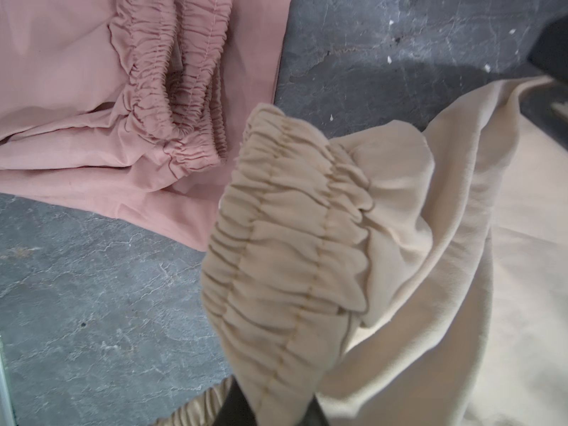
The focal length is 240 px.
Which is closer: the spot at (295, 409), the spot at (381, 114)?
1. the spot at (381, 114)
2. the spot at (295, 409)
2. the spot at (295, 409)
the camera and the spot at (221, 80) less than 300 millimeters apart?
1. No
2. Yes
2. Yes
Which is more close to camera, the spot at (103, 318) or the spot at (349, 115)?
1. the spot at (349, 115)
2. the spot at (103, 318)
1. the spot at (349, 115)
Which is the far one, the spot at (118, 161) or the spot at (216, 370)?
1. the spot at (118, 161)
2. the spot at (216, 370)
2. the spot at (216, 370)
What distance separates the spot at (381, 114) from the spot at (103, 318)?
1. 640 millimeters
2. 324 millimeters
2. 324 millimeters
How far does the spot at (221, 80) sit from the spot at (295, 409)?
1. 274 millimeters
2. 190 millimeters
2. 190 millimeters
